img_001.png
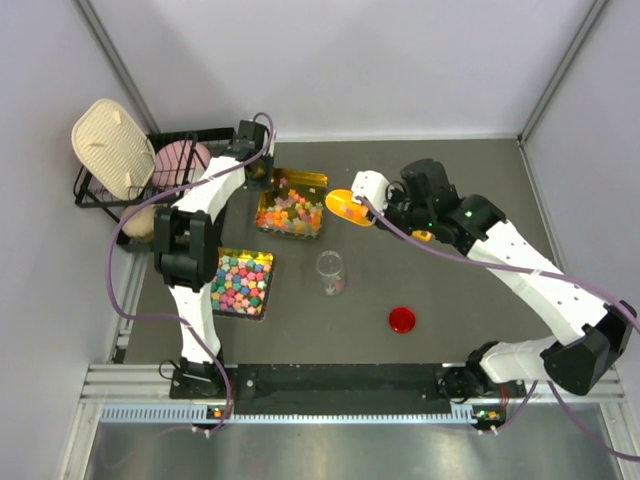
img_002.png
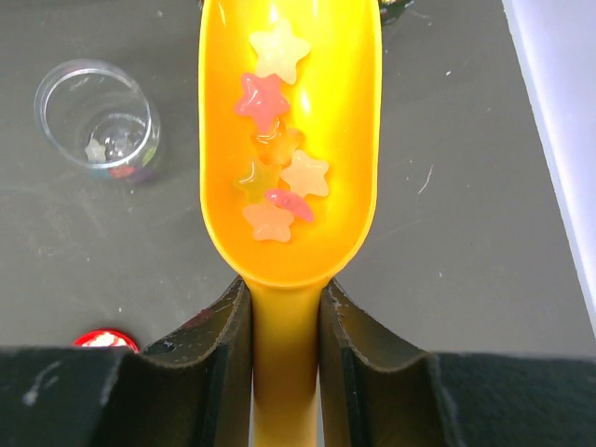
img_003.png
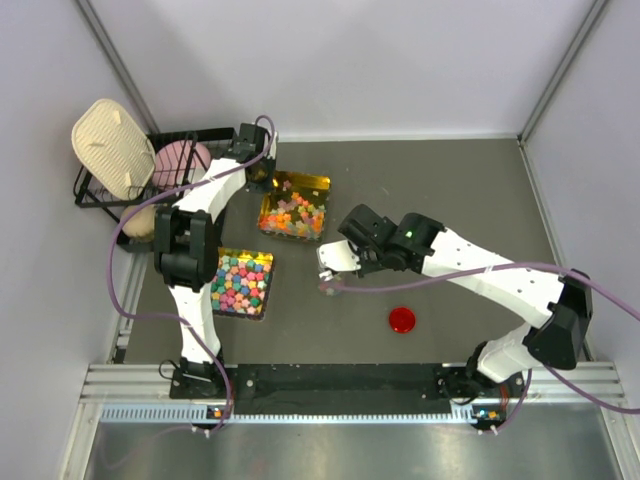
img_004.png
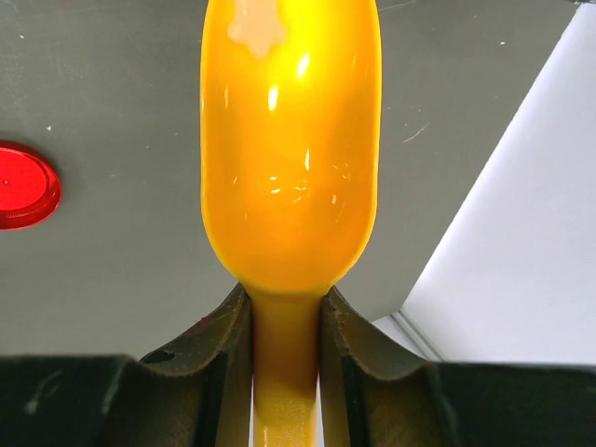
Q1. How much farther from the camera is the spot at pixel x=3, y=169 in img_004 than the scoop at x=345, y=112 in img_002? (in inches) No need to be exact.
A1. 5

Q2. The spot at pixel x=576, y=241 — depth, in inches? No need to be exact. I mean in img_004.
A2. 20

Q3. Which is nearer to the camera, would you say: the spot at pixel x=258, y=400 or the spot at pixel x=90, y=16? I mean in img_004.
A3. spot at pixel x=258, y=400

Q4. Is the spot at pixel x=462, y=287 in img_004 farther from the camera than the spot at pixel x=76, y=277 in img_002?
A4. Yes.

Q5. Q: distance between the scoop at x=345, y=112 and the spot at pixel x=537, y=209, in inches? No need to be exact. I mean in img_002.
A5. 20

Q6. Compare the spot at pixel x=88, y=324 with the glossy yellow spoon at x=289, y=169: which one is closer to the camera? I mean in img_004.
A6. glossy yellow spoon at x=289, y=169

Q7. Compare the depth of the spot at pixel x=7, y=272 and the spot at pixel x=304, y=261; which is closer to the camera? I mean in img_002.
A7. spot at pixel x=304, y=261

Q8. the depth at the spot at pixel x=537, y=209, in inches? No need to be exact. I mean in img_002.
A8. 20

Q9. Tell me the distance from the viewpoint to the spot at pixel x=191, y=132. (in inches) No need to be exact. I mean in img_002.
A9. 14

